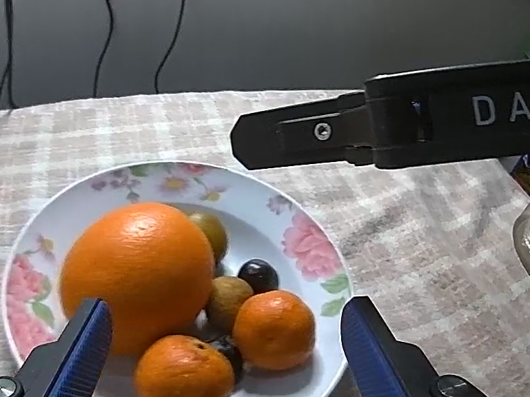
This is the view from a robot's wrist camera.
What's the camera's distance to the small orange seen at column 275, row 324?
17.6 centimetres
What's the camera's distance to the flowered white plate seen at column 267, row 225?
25.5 centimetres
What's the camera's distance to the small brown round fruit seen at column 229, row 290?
20.6 centimetres
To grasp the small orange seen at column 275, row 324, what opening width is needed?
3.6 centimetres
